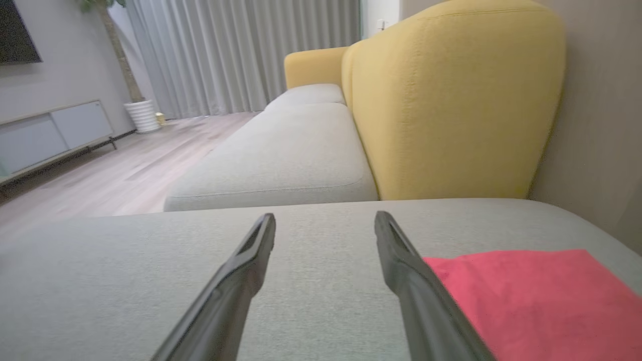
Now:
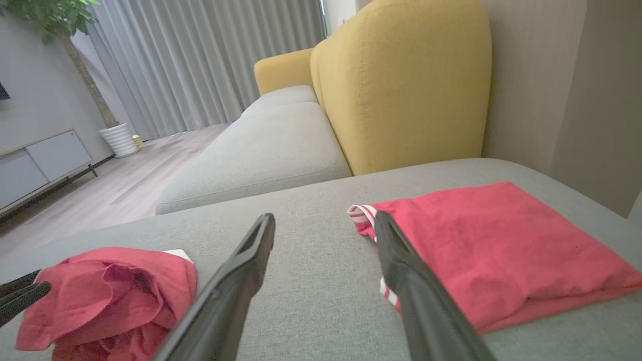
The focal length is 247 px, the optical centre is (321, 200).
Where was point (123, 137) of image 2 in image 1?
[147, 113]
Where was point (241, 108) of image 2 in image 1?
[265, 99]
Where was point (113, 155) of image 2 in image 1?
[135, 130]
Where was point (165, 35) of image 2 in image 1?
[200, 17]
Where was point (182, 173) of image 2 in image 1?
[198, 166]
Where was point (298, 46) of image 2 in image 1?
[331, 42]
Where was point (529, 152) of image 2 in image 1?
[591, 203]
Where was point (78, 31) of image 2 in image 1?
[116, 3]
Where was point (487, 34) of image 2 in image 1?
[563, 61]
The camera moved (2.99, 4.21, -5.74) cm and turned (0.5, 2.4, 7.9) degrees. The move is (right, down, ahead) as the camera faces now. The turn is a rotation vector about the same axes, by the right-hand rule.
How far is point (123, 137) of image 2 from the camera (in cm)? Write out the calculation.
In image 1: (147, 113)
Lens distortion: small
With the camera's turn undone = (147, 113) rotated by (-0.5, -2.4, -7.9) degrees = (121, 139)
Shift in x = 121 − 123 = -2 px, too small to triangulate
Depth by eye ≈ 300.2 cm
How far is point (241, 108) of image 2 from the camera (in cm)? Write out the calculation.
In image 1: (265, 99)
Lens distortion: small
With the camera's turn undone = (265, 99) rotated by (-0.5, -2.4, -7.9) degrees = (241, 110)
Shift in y = 110 − 108 = 2 px, too small to triangulate
Depth by eye ≈ 366.9 cm
